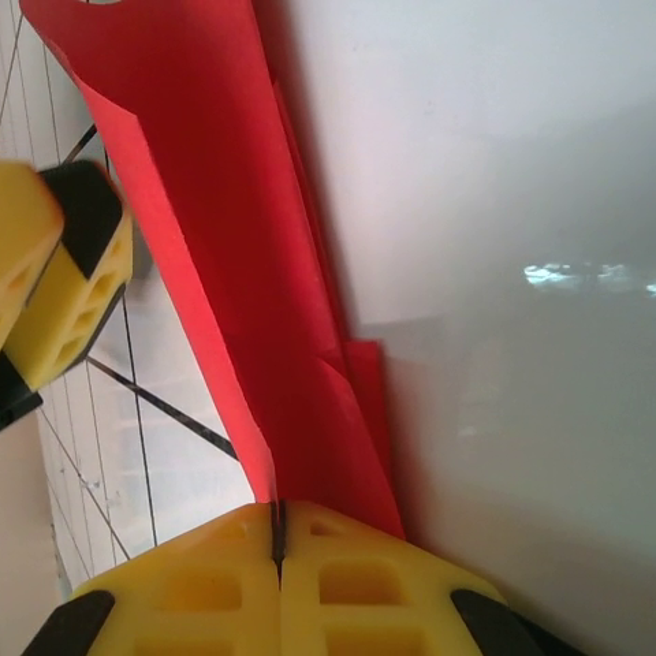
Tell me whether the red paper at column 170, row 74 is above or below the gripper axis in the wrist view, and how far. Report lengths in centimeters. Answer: up: 7.1
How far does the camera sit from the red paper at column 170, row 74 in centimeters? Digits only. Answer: 8.8
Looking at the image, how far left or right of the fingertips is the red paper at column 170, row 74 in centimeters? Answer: left: 1.8
